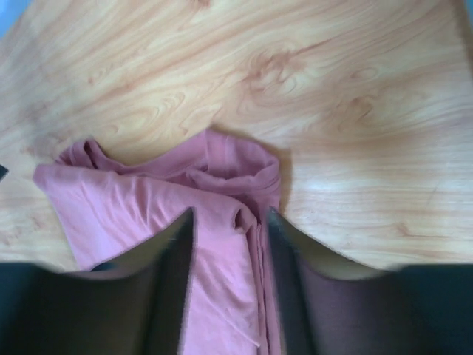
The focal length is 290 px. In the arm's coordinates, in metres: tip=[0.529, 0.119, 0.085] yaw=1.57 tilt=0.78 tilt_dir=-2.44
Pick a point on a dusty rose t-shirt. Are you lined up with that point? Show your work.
Dusty rose t-shirt: pixel (111, 205)
Where the gripper would land if lowered vertically: (274, 186)
Offset right in the image ≈ -0.121 m
Offset up in the image ≈ -0.026 m
Image right, in the arm's axes = (cos(yaw), sin(yaw)) = (cos(1.57), sin(1.57)) = (0.001, 1.000)
Image up, in the arm's axes = (-sin(yaw), cos(yaw)) = (-1.000, 0.001)
Move = offset right · image right + offset up · image up = -0.121 · (0.001, 1.000) + (-0.026) · (-1.000, 0.001) = (0.026, -0.121) m
Target = tip + move = (0.529, 0.119) + (0.026, -0.121) = (0.555, -0.002) m
Distance to move = √(0.026² + (-0.121)²) = 0.124 m
Lined up (within 0.02 m)? 0.124 ≥ 0.02, so no
